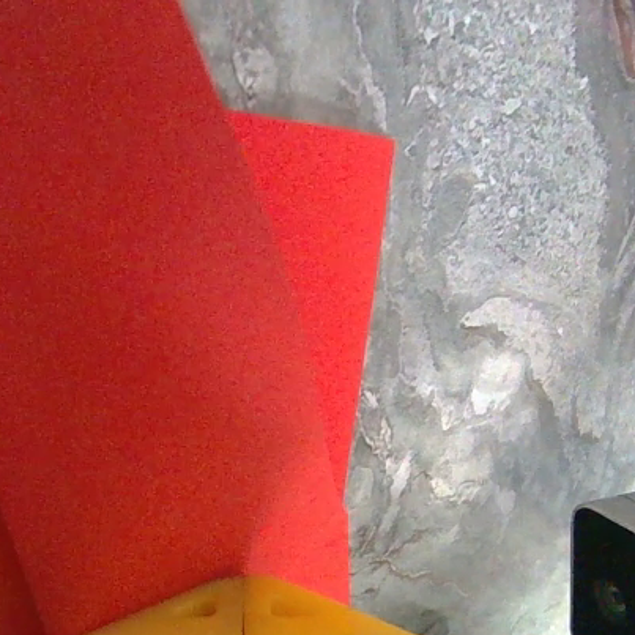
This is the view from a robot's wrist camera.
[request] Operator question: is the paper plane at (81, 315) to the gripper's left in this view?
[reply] Yep.
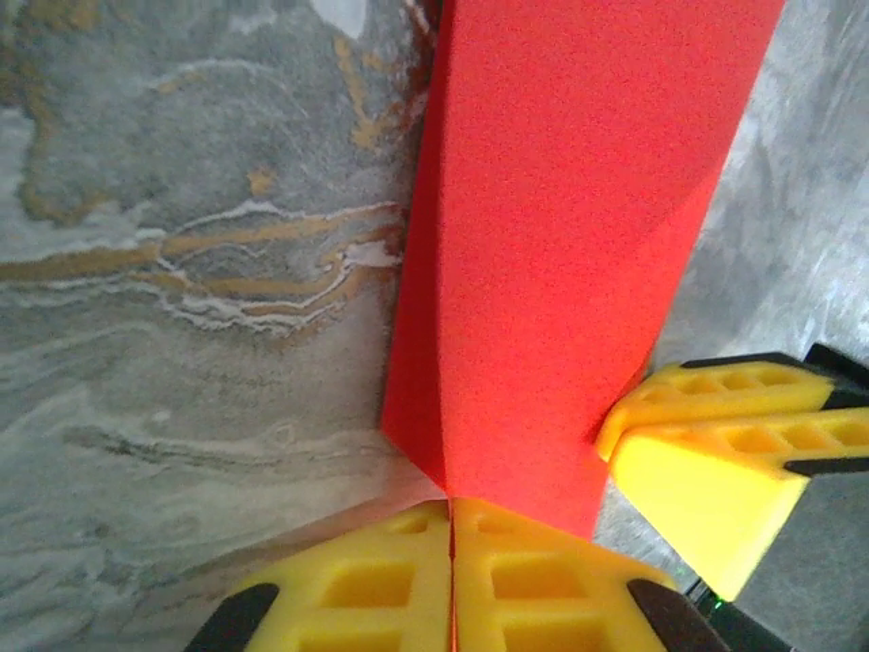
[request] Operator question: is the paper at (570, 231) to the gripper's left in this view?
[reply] Nope.
